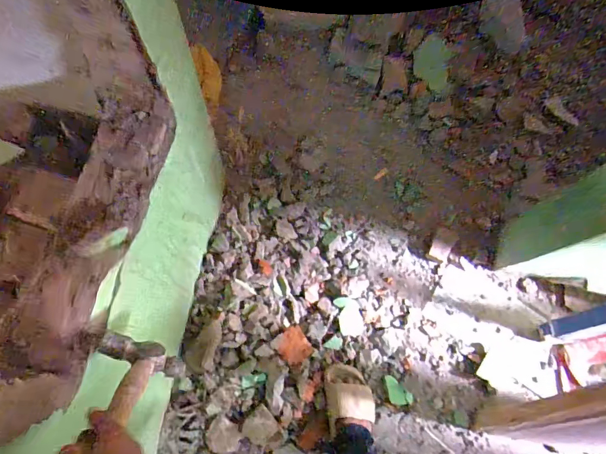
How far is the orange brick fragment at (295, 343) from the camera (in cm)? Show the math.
Endpoints: (283, 331), (302, 361)
Physical size ≈ 10.0 cm
Size in pixels = √((302 - 283)² + (361 - 331)²) = 36 px
Focal length ≈ 410 px
Depth = focal length · physical size / size in pixels = 410 · 10.0 / 36 = 113.9 cm
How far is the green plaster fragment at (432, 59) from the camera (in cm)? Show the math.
Endpoints: (438, 34), (430, 90)
Physical size ≈ 18.4 cm
Size in pixels = √((438 - 430)² + (90 - 34)²) = 57 px
Depth = focal length · physical size / size in pixels = 410 · 18.4 / 57 = 132.4 cm
